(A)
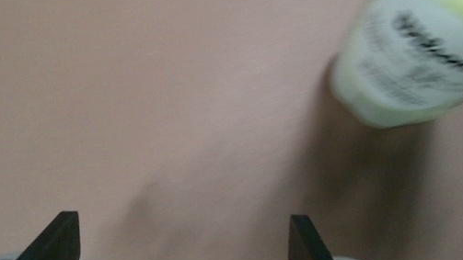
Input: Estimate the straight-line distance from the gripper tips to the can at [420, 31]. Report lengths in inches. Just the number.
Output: 5.3
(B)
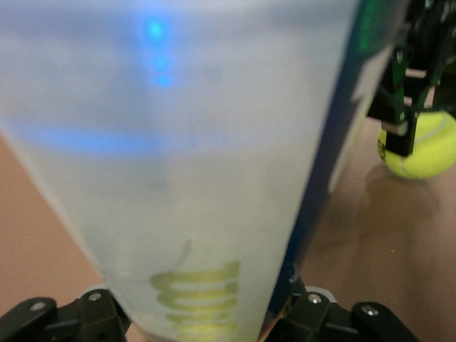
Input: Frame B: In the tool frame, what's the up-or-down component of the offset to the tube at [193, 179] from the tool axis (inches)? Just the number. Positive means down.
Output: -2.8
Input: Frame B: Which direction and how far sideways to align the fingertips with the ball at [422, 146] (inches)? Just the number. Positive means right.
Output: +6.9
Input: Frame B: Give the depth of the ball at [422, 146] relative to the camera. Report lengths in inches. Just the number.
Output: 9.3
